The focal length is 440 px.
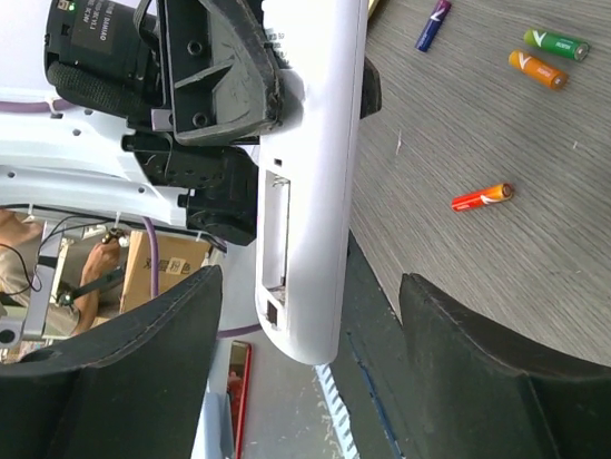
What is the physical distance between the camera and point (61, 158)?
344 mm

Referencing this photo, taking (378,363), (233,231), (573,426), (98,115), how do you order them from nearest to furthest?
(573,426)
(98,115)
(378,363)
(233,231)

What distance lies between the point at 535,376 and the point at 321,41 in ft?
0.323

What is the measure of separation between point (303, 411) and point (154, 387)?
395 mm

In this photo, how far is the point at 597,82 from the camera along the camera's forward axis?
0.226 m

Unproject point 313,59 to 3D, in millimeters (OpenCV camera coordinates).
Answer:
(2, -48, 122)

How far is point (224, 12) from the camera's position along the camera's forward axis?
0.143 m

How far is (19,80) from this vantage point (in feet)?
1.950

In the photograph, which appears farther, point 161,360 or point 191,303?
point 191,303

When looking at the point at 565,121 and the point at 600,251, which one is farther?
the point at 565,121

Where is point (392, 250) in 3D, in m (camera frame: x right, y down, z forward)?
(0.073, 0.017, 0.366)

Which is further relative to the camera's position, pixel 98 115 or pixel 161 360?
pixel 98 115

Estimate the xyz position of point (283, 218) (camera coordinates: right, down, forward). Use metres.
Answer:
(-0.008, -0.004, 0.156)

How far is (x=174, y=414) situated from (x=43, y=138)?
0.993ft

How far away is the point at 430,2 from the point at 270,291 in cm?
33.5

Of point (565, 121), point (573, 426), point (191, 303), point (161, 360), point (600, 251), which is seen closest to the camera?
point (573, 426)

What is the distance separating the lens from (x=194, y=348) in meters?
0.114

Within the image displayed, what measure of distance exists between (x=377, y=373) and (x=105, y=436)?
1.013ft

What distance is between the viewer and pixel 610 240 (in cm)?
20.6

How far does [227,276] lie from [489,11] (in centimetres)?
60.5

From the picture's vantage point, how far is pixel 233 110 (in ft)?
0.500

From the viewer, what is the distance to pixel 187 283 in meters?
0.125

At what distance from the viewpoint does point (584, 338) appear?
0.210 m
